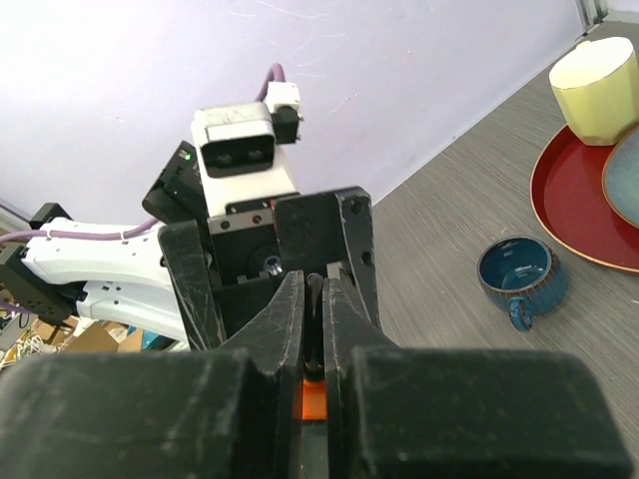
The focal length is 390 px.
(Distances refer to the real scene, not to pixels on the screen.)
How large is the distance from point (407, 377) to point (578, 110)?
555 millimetres

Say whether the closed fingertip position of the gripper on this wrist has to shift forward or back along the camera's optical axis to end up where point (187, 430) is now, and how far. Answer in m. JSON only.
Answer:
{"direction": "back", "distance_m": 0.117}

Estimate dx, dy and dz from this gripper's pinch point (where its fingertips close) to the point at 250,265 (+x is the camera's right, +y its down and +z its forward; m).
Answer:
(-0.043, -0.001, 0.101)

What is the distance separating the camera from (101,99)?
0.628 metres

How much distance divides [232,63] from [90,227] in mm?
366

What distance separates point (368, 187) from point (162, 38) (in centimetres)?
45.6

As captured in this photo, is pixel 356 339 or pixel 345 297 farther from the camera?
pixel 345 297

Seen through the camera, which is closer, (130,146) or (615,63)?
(615,63)

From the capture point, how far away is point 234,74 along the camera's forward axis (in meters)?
0.647

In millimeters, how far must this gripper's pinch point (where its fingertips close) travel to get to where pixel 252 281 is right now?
100

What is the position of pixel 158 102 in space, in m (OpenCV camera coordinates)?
(-0.271, -0.228, 0.647)

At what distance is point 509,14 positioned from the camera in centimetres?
68.1

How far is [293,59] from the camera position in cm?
65.3

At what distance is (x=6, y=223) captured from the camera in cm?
69.0

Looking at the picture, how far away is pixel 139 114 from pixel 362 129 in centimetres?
39.7

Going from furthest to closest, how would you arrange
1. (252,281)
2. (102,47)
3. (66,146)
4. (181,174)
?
(66,146) → (102,47) → (181,174) → (252,281)

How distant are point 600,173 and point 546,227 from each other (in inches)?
4.18

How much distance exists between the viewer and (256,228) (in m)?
0.247

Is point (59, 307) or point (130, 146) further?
point (130, 146)

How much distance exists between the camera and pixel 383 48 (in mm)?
672

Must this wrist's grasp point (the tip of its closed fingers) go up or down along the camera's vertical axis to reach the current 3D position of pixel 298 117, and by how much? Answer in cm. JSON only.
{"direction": "up", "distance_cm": 8.9}

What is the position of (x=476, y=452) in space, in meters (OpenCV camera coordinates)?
(0.012, 0.016, 0.029)

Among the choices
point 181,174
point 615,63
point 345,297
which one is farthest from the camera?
point 615,63

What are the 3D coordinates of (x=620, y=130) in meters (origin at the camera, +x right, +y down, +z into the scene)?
(0.367, -0.133, 0.474)

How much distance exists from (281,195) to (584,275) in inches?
14.68

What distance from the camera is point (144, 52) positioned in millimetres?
604

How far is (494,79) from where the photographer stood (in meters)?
0.741
